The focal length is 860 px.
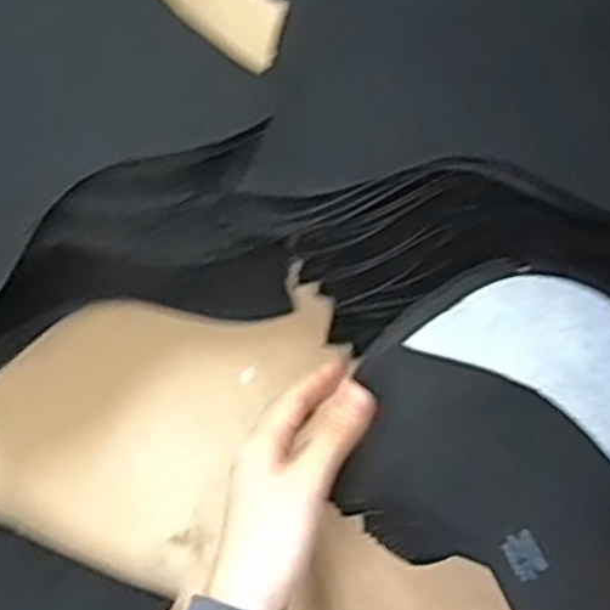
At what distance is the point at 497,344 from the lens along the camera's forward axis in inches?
19.72

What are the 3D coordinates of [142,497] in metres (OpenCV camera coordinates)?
(-0.101, 0.124, 0.571)

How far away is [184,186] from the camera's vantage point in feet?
1.714

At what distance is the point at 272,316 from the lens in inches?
24.05

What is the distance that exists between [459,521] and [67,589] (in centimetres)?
24.4

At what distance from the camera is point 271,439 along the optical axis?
17.87 inches

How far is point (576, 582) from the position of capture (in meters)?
0.442

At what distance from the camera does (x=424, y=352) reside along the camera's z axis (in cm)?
50.7

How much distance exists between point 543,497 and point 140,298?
0.969 feet

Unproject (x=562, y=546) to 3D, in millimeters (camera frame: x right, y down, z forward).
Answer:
(138, 130, 447)

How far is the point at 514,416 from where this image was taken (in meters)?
0.477

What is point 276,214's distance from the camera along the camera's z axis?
1.738 feet

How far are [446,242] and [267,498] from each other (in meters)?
0.222

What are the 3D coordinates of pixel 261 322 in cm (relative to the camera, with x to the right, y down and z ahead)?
(-2.8, 1.2, 61.4)

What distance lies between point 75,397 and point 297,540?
0.835 ft

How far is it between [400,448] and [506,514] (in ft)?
0.221

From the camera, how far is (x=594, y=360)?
1.615 ft

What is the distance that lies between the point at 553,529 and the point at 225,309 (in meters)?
0.272
